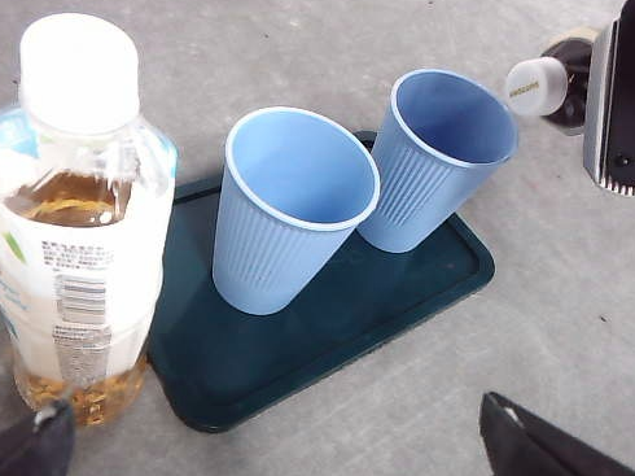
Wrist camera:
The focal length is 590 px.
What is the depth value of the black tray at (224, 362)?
34.7 cm.
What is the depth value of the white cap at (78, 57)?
15.7 cm.
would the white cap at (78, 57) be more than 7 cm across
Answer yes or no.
No.
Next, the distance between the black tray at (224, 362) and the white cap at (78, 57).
22.1 cm.
